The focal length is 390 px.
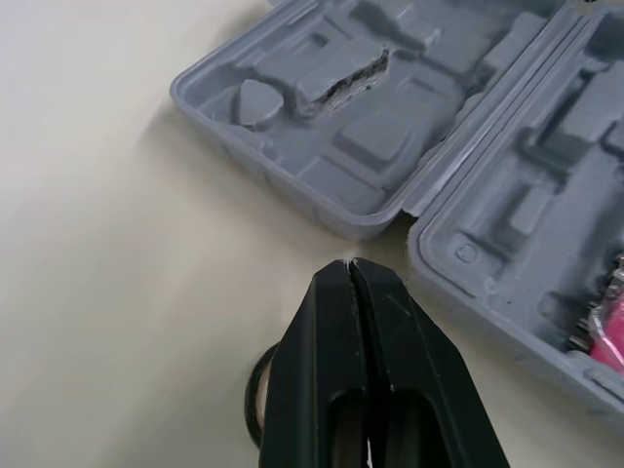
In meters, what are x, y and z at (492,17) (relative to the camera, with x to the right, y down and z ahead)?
(0.098, -0.120, 0.211)

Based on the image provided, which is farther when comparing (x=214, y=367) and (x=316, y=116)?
(x=316, y=116)

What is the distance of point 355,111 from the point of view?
0.578ft

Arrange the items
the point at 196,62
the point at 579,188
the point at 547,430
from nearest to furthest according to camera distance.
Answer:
the point at 547,430
the point at 579,188
the point at 196,62

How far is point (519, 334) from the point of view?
111mm

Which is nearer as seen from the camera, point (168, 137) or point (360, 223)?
point (360, 223)

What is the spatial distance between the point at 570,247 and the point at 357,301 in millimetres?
103

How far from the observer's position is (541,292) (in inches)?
4.98

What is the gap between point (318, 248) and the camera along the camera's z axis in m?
0.143

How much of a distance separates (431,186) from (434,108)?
0.052 meters

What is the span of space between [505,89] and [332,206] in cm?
9.8

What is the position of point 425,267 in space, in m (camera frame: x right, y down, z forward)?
(0.036, 0.011, 0.125)

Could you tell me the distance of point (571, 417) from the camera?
113mm

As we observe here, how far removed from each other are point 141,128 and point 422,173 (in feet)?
0.408

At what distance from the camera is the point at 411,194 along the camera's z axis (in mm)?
141

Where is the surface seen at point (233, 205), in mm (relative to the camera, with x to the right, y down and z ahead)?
(-33, -11, 153)

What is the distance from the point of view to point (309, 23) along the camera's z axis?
0.208 meters

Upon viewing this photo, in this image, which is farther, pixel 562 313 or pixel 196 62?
pixel 196 62

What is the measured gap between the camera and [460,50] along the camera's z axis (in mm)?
196

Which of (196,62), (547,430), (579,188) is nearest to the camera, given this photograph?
(547,430)

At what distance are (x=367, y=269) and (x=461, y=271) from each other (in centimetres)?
5.4

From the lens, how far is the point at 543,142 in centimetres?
15.6

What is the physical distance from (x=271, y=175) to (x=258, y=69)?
0.069m
